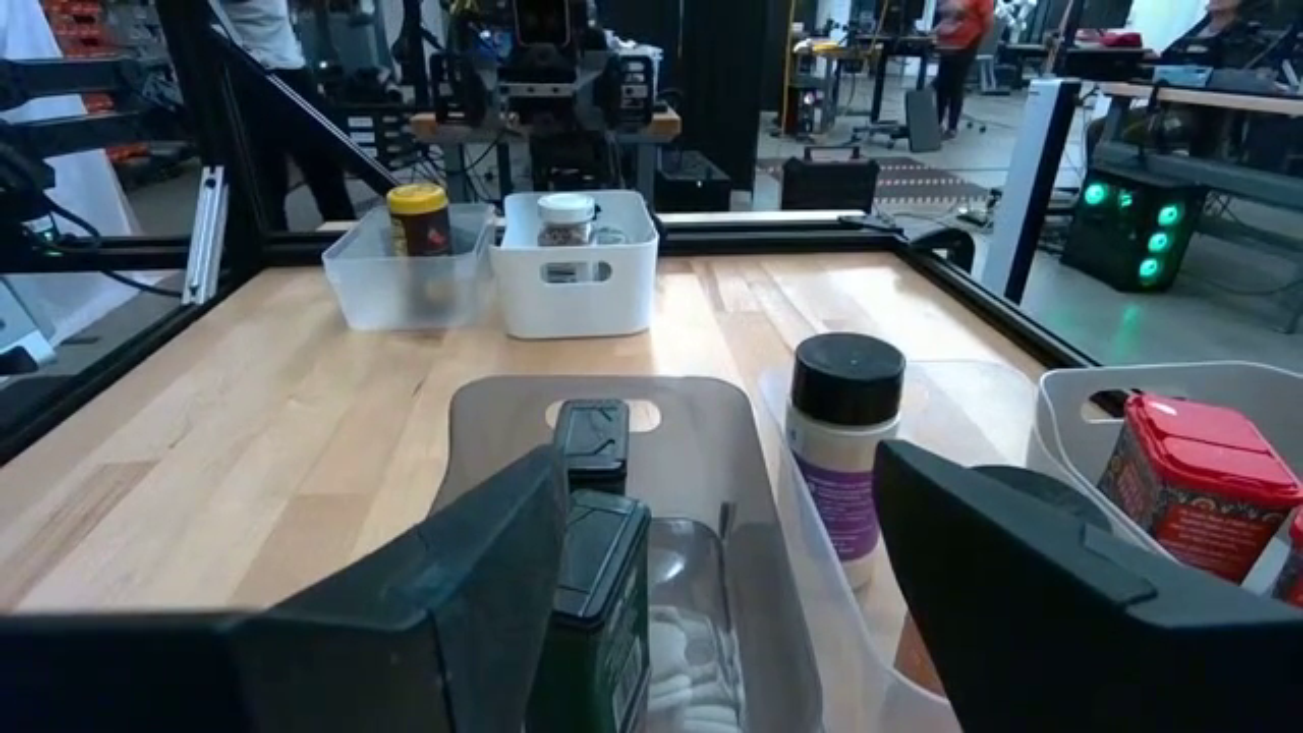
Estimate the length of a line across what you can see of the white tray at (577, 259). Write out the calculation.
Actual span ≈ 12.7 cm
Edges: (493, 267), (654, 263)
Span in pixels = √((654 − 493)² + (267 − 263)²) = 161 px
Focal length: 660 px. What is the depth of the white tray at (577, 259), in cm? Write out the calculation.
Distance from the camera = focal length × actual span / span in pixels = 660 × 12.7 / 161 = 52.1 cm
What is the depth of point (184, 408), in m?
0.455
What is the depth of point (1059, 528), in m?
0.075
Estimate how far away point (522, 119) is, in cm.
53.2
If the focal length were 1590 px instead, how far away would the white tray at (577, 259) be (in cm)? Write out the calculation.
Distance from the camera = focal length × actual span / span in pixels = 1590 × 12.7 / 161 = 125.4 cm
